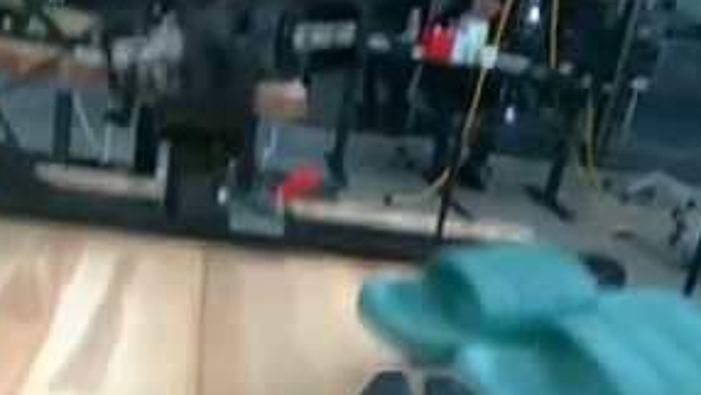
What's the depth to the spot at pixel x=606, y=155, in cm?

I'd say 486.8 centimeters.

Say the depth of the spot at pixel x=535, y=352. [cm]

Its depth is about 45.3 centimeters.

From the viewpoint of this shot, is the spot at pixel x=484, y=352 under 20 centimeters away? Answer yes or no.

No.

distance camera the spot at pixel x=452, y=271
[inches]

That's 19.7 inches.

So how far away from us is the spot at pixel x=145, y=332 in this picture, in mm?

Close to 540 millimeters.

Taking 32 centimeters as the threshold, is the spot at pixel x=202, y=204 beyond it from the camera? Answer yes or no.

Yes.

